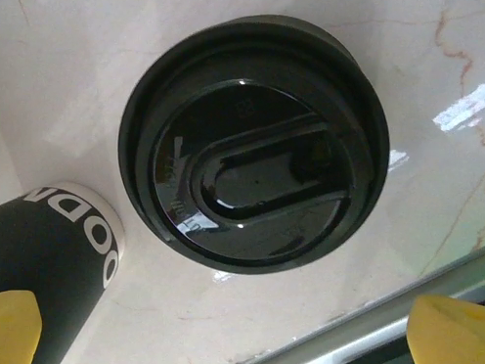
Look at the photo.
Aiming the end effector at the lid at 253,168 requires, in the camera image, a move up.
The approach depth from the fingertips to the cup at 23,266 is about 1.8 inches.
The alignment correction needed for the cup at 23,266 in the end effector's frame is 3.0 inches left and 1.0 inches down.
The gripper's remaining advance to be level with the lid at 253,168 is 1.3 inches.
